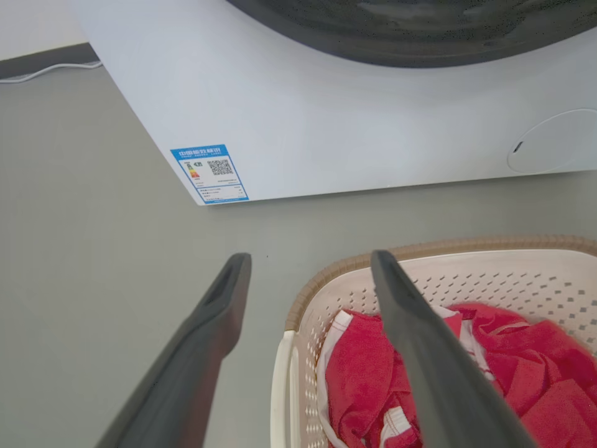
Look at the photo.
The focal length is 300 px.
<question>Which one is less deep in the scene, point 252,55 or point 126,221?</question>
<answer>Point 252,55.</answer>
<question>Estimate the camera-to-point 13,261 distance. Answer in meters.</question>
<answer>0.472 meters.</answer>
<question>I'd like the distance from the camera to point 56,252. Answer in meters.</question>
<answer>0.470 meters.</answer>
